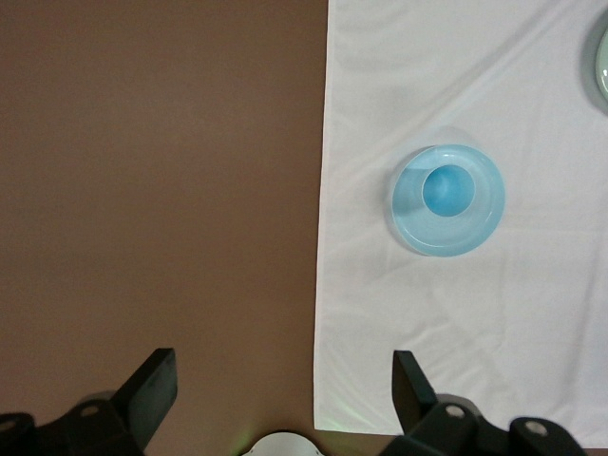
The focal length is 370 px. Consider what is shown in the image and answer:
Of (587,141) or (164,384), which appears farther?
(587,141)

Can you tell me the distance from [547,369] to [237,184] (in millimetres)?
647

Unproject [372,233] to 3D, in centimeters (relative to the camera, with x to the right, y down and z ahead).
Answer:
(11.0, 0.2, 61.7)

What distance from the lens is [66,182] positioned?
1.976ft

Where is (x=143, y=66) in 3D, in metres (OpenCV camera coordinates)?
(-0.254, -0.257, 0.568)

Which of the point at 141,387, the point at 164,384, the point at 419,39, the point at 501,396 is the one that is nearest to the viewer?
the point at 141,387

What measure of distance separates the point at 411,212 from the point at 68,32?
60.4 cm

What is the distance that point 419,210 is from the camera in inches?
23.81

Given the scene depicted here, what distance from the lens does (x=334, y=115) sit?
22.91 inches

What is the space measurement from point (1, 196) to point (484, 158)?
2.619 feet

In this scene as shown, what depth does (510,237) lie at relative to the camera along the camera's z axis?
2.029 ft

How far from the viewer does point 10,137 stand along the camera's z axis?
0.59 m

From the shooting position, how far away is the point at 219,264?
0.63 metres

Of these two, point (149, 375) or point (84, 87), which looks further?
point (84, 87)

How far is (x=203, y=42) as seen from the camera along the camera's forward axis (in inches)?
22.10

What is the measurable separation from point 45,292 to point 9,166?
21.8cm

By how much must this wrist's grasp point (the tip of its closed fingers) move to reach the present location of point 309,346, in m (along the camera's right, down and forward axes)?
(0.014, 0.142, 0.494)

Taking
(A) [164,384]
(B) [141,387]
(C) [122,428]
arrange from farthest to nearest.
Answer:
(A) [164,384]
(B) [141,387]
(C) [122,428]

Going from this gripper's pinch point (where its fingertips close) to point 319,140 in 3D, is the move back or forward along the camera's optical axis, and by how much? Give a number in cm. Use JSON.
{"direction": "forward", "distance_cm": 42.5}

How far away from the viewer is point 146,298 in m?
0.64

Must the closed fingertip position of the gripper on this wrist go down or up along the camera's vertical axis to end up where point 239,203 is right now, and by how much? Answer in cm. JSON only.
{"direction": "up", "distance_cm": 10.9}

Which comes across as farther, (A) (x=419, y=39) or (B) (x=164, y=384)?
(A) (x=419, y=39)

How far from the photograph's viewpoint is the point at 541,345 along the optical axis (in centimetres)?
65.7

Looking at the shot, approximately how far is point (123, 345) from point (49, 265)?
18.7cm

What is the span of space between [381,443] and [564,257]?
1.553 ft

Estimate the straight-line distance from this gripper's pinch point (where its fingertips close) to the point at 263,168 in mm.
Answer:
468

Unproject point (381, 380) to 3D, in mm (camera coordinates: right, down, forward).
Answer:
(136, 271, 671)
